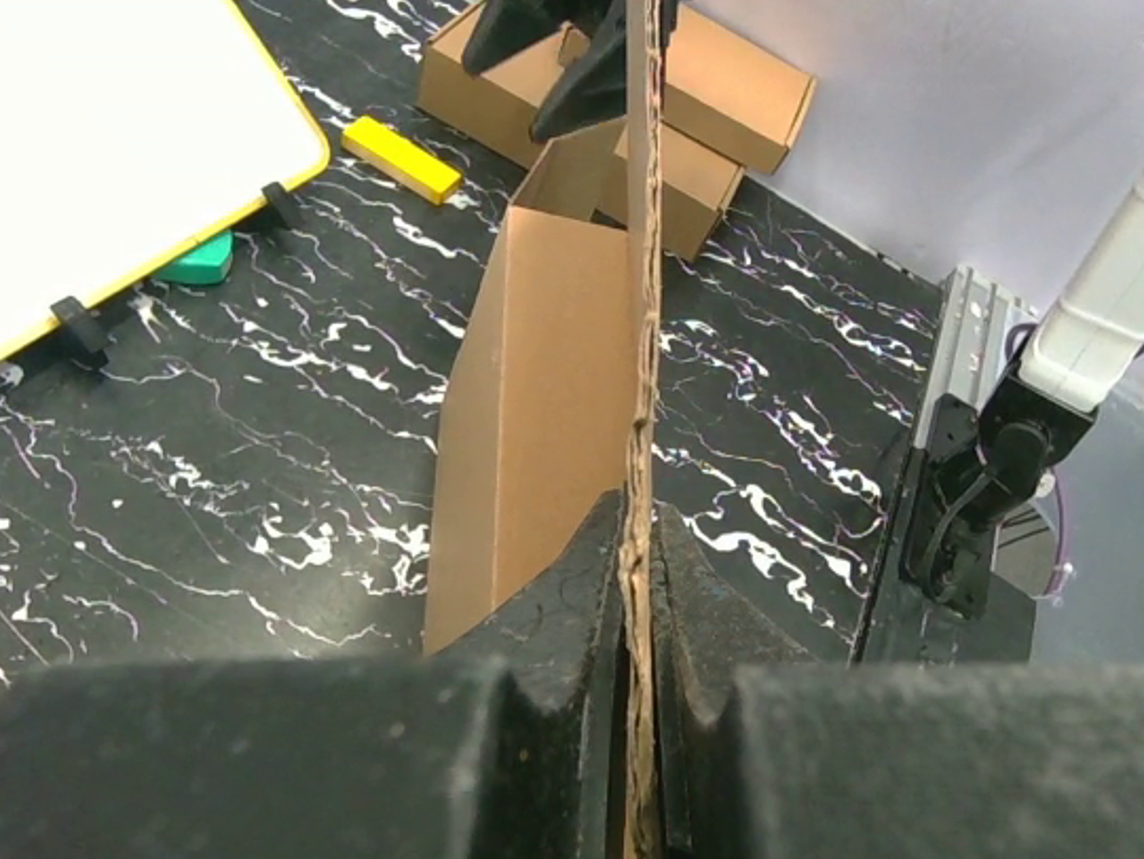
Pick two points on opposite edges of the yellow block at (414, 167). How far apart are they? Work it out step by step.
True size ≈ 9.1 cm
Edges: (349, 127), (454, 191)
Apparent size = √((454 − 349)² + (191 − 127)²) = 123 px
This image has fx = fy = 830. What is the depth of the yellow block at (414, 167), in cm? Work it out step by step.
Distance from the camera = focal length × true size ÷ apparent size = 830 × 9.1 ÷ 123 = 61.4 cm
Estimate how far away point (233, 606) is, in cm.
42.1
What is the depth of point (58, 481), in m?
0.422
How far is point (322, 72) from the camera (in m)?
0.658
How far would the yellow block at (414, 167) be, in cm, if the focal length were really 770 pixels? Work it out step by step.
Distance from the camera = focal length × true size ÷ apparent size = 770 × 9.1 ÷ 123 = 57.0 cm
